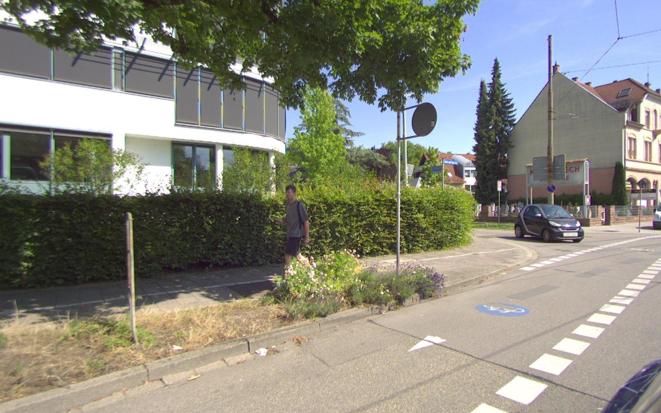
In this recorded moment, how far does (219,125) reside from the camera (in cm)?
1611

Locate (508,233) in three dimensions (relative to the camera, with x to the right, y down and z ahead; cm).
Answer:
(917, 131, 1893)

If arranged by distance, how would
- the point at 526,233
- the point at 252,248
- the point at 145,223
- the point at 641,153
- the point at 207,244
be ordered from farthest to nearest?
the point at 641,153
the point at 526,233
the point at 252,248
the point at 207,244
the point at 145,223

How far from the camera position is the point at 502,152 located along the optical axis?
45458 mm

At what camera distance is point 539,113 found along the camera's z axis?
42916 millimetres

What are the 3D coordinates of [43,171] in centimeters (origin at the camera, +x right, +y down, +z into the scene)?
(-815, -94, 1064)

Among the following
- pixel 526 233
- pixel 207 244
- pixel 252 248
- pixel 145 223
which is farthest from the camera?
pixel 526 233

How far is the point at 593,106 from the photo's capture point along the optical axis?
38.1m

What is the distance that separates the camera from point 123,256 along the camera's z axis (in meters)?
6.97

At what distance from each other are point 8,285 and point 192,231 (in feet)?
9.82

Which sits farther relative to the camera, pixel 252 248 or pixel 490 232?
pixel 490 232

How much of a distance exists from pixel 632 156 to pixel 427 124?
40.9m

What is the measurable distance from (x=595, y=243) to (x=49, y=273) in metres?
16.7

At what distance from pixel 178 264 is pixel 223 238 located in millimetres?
1021

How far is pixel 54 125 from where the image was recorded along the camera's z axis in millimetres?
12887

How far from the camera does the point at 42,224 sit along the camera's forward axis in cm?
635

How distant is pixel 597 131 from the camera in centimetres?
3780

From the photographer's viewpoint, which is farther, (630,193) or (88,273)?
(630,193)

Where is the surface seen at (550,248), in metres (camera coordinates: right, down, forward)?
(7.37, 1.37, 12.33)

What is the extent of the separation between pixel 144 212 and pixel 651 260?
1240 cm

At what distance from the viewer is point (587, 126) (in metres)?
38.6

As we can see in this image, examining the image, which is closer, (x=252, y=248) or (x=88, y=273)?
(x=88, y=273)

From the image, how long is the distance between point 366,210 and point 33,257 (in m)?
7.23
